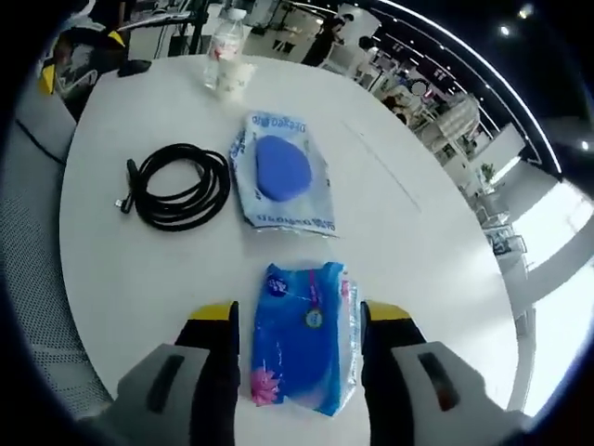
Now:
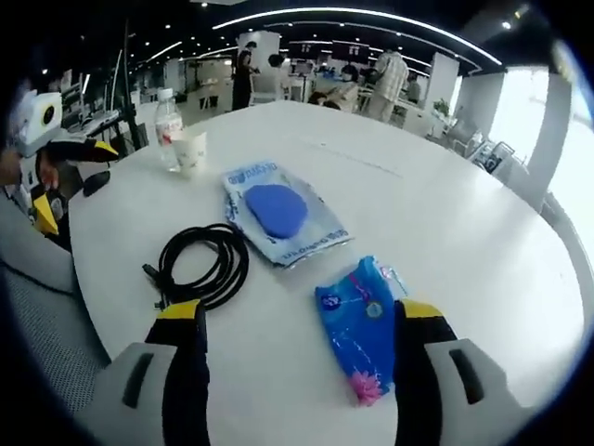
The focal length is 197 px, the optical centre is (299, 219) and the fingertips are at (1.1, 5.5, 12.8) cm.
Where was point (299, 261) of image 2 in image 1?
[269, 228]
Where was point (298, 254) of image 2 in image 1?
[274, 221]
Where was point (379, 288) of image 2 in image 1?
[330, 300]
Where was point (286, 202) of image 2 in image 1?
[294, 166]
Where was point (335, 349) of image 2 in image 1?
[255, 336]
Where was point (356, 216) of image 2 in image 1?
[352, 218]
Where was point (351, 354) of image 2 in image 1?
[267, 347]
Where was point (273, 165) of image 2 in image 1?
[302, 127]
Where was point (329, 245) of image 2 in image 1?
[309, 230]
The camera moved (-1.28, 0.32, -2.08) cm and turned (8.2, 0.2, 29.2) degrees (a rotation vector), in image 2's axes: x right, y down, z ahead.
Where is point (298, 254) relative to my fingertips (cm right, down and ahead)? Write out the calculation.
In image 1: (274, 221)
Lens distortion: small
Corrected for the turn = (274, 221) rotated by (-8.2, -0.2, -29.2) degrees = (284, 261)
Disparity in x = 284 - 298 = -14 px
Pixels from centre = 284 - 299 = -15 px
Depth = (focal length * move right - pixels from centre * move ahead) / disparity = (197 * (-1.28) - (-15) * (-2.08)) / (-14) = (-252.16 - 31.2) / (-14) = -283.36 / (-14) = 20.2 cm
Right of the camera = (x - centre x) * depth / focal length = (298 - 299) * 20.2 / 197 = -0.1 cm
Down from the camera = (y - centre y) * depth / focal length = (254 - 219) * 20.2 / 197 = 3.6 cm
From the fingertips = (right, down, depth) - fingertips = (-0.1, 3.6, 20.2) - (1.1, 5.5, 12.8) = (-1.2, -1.9, 7.4) cm
Between the fingers? no
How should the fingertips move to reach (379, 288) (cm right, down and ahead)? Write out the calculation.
In image 1: (330, 300)
Lens distortion: too large to triangulate
Estimated depth ≈ 15.5 cm
Right of the camera ≈ 6.9 cm
Down from the camera ≈ 6.1 cm
From the fingertips = (right, down, depth) - fingertips = (6.9, 6.1, 15.5) - (1.1, 5.5, 12.8) = (5.8, 0.6, 2.7) cm
Between the fingers? no
